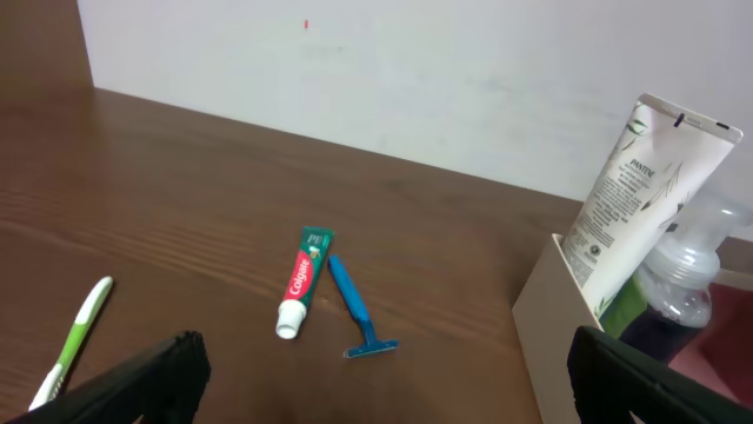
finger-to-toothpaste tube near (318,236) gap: 12 in.
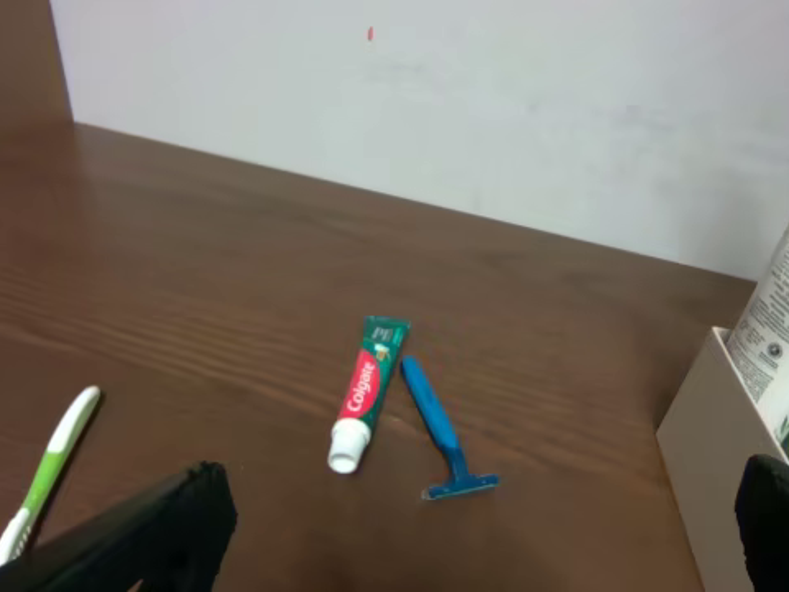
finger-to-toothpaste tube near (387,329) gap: 12 in.
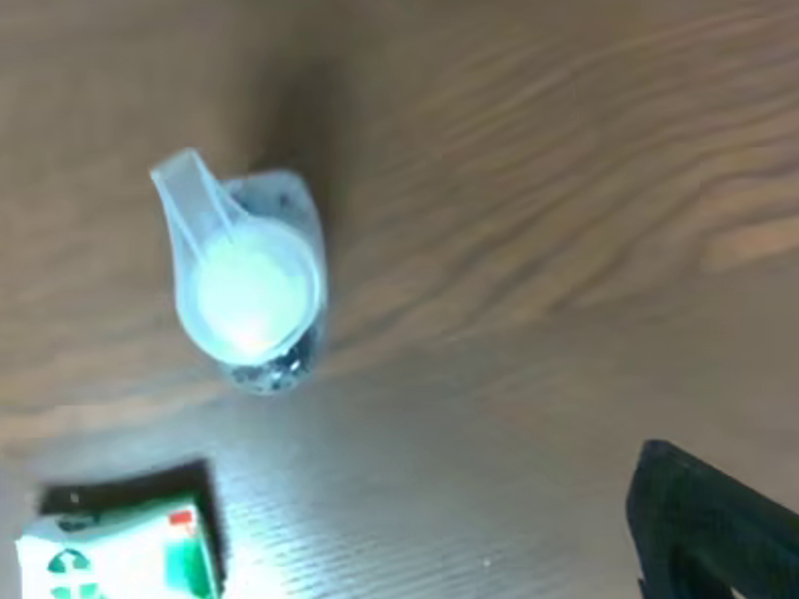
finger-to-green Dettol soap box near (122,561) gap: 10 in.
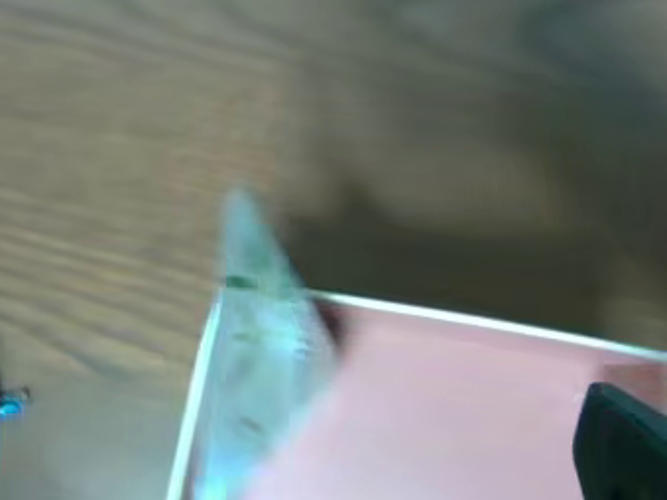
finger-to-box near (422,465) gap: 10 in.
